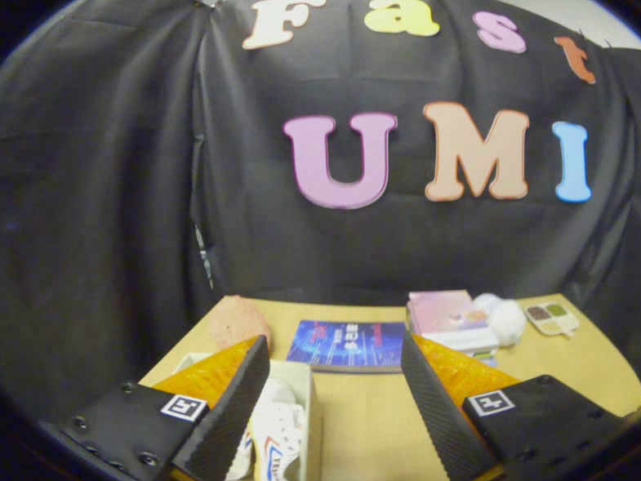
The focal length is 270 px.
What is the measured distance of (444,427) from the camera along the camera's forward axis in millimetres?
66

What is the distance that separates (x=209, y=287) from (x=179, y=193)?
0.387 metres

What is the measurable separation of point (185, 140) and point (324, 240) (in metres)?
0.591

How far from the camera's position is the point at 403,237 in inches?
30.06

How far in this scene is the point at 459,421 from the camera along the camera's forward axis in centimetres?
5.9

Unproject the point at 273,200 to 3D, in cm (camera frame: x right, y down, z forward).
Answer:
(-14.3, -13.9, 79.9)

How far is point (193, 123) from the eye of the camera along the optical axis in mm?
746

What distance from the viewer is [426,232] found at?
29.35 inches

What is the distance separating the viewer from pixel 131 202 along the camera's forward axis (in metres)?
0.636

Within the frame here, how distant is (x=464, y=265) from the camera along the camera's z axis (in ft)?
2.470

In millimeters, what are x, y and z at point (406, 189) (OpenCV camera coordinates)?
(241, -164, 717)

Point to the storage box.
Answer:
(315, 432)

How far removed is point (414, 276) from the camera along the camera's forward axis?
794mm

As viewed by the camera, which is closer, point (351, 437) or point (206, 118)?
point (351, 437)

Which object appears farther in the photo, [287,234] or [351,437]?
[287,234]

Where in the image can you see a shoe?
(276, 440)

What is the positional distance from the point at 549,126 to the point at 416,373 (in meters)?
0.956

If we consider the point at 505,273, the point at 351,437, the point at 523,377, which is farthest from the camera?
the point at 505,273

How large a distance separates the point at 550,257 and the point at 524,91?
25.52 inches
